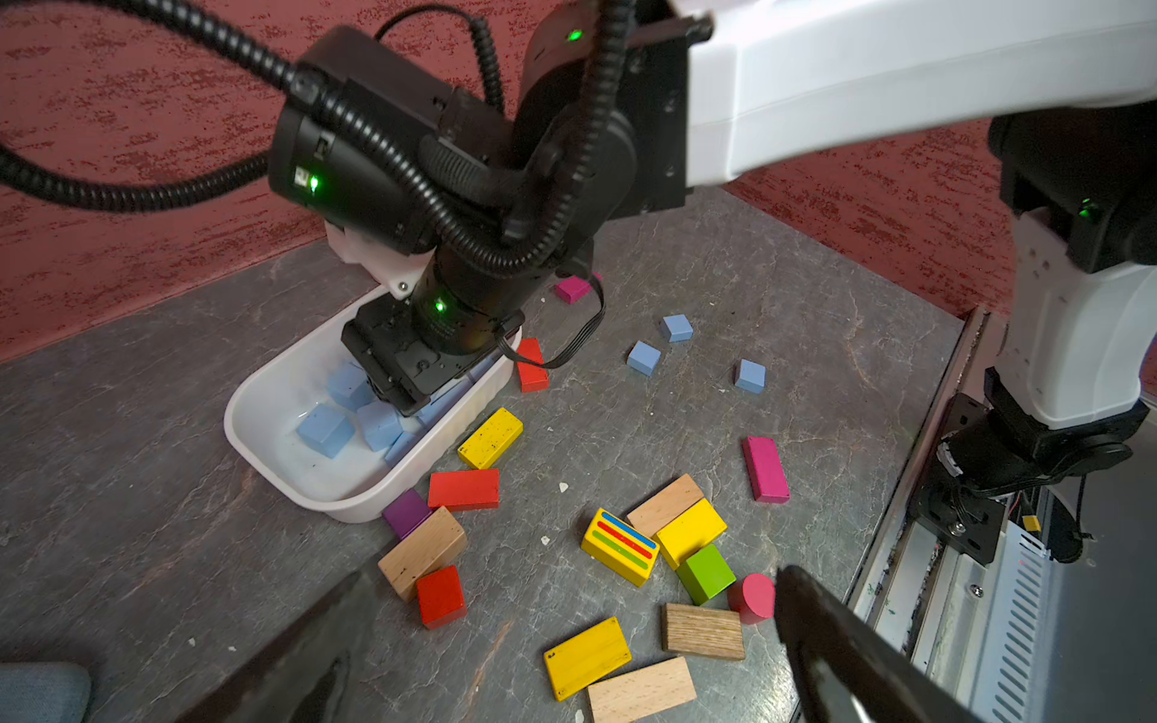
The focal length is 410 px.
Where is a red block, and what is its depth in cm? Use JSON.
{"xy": [440, 588], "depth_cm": 29.9}
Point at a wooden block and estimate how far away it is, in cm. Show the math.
Location: (701, 631)
Edges: (663, 626), (742, 637)
Size in the image = √((742 - 663)² + (637 - 626)²) = 80 px
Actual size ≈ 6.1 cm
Distance = focal length × actual size / size in the image = 410 × 6.1 / 80 = 31.3 cm
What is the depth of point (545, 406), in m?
0.435
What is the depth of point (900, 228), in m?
0.634
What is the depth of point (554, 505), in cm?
37.4
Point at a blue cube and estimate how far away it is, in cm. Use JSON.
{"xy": [327, 430], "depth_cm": 36.2}
